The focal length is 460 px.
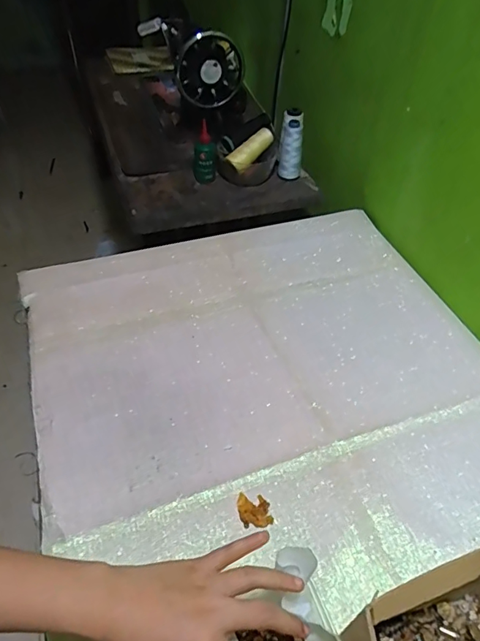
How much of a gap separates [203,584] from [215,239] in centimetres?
56.1

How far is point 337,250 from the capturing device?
777 mm

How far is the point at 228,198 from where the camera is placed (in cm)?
90.0

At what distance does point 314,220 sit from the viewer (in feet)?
2.730

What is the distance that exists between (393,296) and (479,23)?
356mm

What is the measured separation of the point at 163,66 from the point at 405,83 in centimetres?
74.7

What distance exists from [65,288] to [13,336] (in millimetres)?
1079

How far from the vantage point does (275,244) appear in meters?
0.787

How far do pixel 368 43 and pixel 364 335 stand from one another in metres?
0.486

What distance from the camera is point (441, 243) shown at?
27.22 inches

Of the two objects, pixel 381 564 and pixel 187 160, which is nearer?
pixel 381 564

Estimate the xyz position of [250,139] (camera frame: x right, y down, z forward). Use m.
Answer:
(0.019, -0.348, 0.889)

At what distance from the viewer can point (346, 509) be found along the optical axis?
0.499 meters

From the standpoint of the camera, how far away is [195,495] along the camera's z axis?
0.506m

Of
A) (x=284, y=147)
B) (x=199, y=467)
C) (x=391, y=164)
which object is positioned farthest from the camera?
(x=284, y=147)

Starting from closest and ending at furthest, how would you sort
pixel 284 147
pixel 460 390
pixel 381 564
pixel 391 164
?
pixel 381 564
pixel 460 390
pixel 391 164
pixel 284 147

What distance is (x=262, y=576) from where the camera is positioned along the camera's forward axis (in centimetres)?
34.7

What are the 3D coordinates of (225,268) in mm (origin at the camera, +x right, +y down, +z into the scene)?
(-24, -85, 750)

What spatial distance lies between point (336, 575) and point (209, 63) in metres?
0.831

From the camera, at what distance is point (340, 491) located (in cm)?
51.3

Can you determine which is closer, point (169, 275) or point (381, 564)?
point (381, 564)

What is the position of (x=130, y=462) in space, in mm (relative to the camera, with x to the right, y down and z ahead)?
(-124, 161, 526)

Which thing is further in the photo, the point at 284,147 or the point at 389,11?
the point at 284,147
